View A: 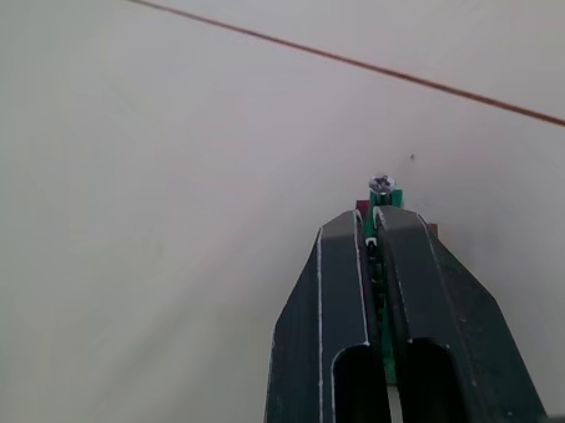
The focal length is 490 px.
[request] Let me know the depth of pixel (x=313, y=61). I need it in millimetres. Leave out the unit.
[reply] 198
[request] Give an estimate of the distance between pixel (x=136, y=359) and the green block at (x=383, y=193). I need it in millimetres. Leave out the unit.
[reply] 79
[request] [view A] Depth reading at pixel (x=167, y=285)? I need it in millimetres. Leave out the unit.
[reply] 144
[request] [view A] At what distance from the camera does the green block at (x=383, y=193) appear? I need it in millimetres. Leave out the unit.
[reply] 104
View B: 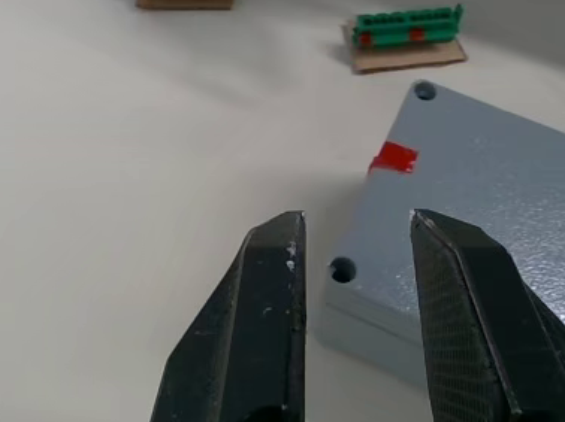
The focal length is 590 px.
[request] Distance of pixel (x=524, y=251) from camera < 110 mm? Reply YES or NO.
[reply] NO
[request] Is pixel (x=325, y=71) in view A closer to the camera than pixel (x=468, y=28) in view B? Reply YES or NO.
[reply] YES
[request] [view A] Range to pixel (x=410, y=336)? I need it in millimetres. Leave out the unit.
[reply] 63
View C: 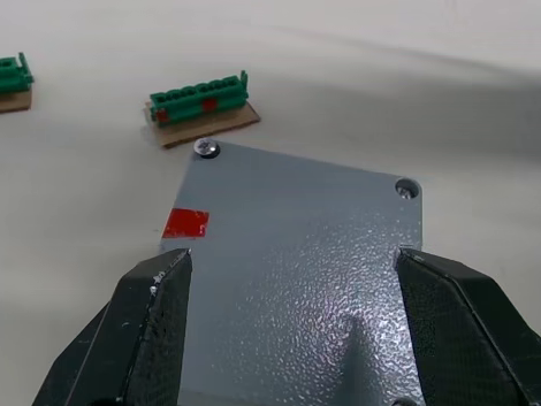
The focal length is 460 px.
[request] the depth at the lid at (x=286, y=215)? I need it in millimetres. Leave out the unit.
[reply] 138
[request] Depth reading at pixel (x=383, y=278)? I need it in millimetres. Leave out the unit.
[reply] 126
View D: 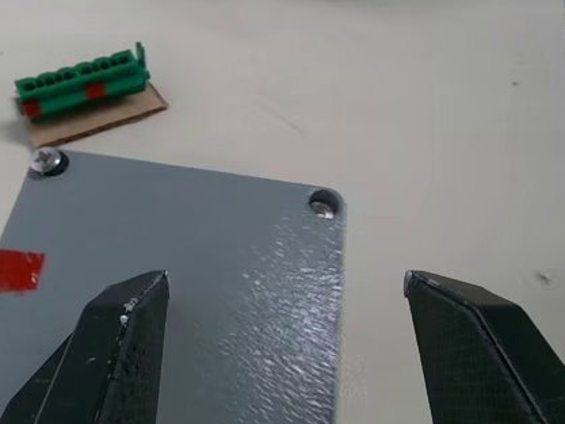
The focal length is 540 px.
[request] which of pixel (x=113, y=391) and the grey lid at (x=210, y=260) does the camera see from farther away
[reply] grey lid at (x=210, y=260)
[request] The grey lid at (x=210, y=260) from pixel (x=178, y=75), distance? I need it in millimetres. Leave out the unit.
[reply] 142
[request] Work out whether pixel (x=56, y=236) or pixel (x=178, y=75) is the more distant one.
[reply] pixel (x=178, y=75)
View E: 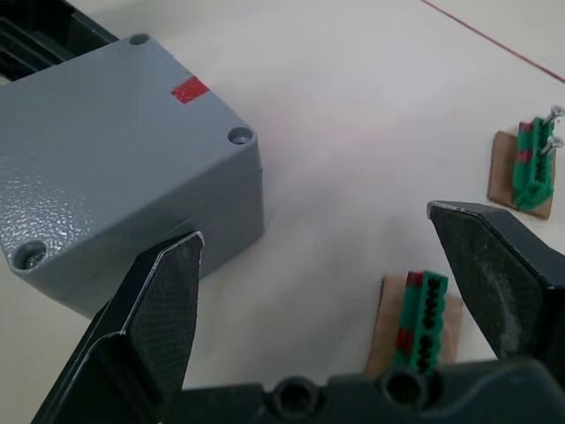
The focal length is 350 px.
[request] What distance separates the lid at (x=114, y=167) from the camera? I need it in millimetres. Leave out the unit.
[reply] 88
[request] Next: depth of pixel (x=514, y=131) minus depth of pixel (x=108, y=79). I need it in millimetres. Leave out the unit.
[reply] 74
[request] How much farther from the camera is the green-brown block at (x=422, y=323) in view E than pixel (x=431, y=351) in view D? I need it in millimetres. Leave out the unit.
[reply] 20
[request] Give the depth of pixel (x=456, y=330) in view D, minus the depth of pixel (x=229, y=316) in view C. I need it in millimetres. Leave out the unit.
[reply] -33
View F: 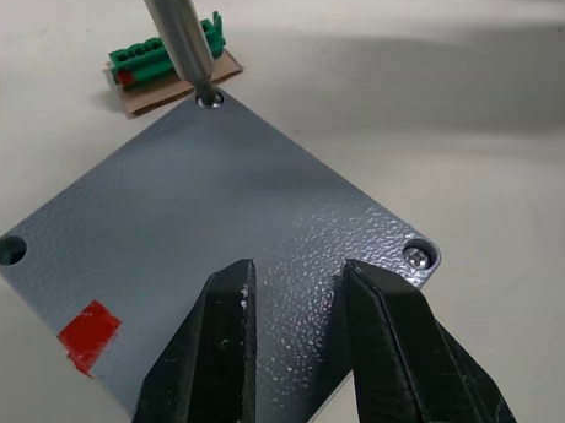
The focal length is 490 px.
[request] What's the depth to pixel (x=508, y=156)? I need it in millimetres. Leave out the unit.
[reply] 212
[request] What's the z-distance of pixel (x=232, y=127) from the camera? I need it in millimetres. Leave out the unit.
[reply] 125
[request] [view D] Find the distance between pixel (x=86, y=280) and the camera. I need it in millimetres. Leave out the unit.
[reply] 110
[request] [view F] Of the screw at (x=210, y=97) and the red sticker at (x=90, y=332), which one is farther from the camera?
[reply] screw
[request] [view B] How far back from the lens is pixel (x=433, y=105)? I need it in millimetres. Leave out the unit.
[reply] 190
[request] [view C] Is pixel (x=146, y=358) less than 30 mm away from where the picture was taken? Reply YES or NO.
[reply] NO
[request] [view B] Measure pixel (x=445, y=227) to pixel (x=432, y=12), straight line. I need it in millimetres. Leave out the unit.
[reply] 200
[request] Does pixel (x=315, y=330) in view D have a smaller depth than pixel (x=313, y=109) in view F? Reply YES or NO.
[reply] YES
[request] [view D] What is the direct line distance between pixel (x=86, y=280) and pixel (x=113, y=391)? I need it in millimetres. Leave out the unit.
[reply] 54
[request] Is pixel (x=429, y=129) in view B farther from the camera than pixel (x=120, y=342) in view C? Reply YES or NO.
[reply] YES
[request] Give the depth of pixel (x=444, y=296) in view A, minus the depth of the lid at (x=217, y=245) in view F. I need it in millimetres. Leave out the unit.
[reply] -41
